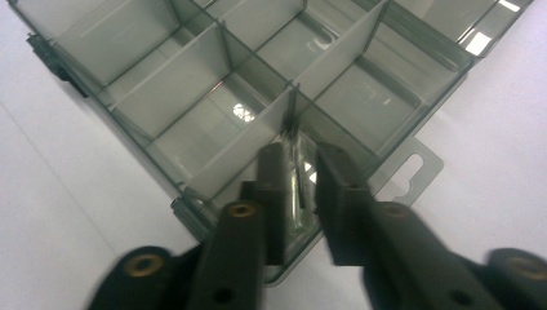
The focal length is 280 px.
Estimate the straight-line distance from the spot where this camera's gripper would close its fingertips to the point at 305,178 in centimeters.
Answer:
3.0

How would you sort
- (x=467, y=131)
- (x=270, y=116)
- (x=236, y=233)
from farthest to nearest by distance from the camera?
(x=467, y=131)
(x=270, y=116)
(x=236, y=233)

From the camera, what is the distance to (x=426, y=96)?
16.0cm

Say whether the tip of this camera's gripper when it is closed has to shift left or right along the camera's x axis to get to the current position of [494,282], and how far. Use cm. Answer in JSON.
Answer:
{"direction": "right", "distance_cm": 3.2}

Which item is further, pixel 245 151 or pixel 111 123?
pixel 111 123

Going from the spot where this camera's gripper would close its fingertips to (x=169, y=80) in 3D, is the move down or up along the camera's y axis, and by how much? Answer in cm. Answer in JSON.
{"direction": "up", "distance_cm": 4.1}

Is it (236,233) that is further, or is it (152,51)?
(152,51)

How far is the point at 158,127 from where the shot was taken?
15.2 cm

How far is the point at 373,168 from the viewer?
0.104m

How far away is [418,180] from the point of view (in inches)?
5.84

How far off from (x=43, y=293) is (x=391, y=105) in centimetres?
20.8

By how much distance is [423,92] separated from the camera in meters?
0.161

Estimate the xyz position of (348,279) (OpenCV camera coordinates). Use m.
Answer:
(0.037, 0.061, 0.137)

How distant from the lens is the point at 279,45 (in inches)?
6.74

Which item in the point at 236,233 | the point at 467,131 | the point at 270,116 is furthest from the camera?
the point at 467,131

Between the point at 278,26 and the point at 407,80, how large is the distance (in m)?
0.083

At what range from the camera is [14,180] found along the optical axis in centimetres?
15.6

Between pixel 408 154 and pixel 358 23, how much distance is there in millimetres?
74

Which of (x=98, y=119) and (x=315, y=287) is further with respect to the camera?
(x=98, y=119)

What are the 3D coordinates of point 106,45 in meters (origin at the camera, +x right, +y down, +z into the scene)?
(-0.089, -0.058, 0.149)

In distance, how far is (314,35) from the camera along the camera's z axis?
173 millimetres

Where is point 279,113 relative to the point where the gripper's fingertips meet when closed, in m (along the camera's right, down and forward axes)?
(-0.006, -0.026, 0.016)

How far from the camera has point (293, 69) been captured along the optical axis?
167 mm

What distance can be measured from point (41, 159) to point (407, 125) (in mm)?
206

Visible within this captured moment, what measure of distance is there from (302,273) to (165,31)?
0.523 feet

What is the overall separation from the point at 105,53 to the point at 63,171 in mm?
70

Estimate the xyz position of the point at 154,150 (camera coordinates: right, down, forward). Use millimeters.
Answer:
(-67, -2, 157)
